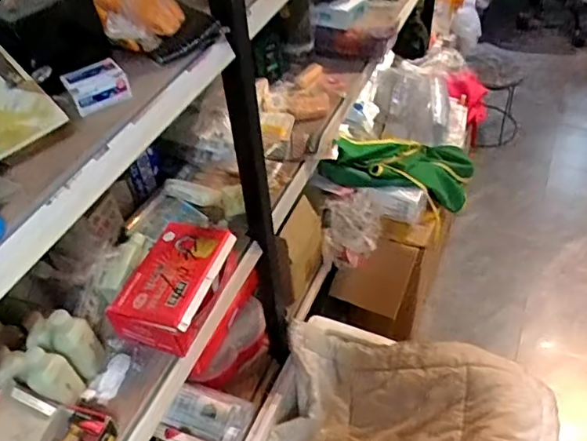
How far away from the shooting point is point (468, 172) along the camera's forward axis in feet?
5.305

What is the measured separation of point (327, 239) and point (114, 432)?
766mm

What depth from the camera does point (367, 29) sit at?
1.253m

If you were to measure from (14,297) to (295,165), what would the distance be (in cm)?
53.4

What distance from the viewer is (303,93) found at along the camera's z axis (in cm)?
117.4

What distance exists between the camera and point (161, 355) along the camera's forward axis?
714 millimetres

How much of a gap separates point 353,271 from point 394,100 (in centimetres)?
62.5

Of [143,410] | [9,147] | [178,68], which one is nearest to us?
[9,147]

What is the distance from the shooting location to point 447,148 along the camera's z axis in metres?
1.652

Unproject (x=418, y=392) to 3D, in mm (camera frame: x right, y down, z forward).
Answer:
(261, 358, 1106)

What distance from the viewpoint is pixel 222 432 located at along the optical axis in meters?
0.987

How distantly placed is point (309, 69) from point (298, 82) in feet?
0.179

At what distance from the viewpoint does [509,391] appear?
3.435 feet

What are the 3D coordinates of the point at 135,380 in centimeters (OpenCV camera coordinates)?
(-21.1, 21.2, 70.8)

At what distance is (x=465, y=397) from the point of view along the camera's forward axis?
1.064 m

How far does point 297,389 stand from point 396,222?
0.555 m

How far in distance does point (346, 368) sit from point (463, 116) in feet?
3.604

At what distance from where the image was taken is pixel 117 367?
0.694m

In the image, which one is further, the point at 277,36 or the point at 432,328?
the point at 432,328

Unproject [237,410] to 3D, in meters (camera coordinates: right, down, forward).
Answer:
(-0.107, 0.360, 1.006)

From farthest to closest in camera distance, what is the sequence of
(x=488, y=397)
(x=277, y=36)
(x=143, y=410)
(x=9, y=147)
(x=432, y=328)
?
(x=432, y=328) > (x=277, y=36) > (x=488, y=397) > (x=143, y=410) > (x=9, y=147)

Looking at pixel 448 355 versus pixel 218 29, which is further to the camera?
pixel 448 355
